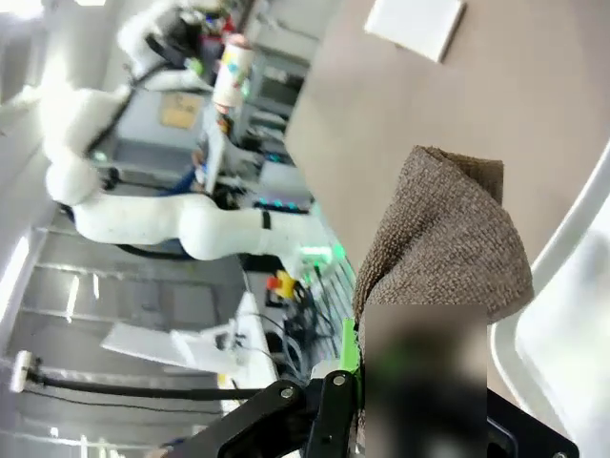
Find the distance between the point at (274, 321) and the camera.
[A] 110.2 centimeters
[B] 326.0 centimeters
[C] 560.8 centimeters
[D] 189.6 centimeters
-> A
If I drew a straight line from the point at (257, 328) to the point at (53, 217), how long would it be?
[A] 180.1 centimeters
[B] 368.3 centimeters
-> B
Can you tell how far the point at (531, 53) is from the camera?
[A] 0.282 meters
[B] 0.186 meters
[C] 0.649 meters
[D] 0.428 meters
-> A
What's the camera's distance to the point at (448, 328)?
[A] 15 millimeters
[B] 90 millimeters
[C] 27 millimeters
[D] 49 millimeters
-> B
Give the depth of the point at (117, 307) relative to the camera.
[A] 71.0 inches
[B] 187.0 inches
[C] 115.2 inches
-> C
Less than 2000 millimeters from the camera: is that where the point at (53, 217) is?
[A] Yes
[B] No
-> B
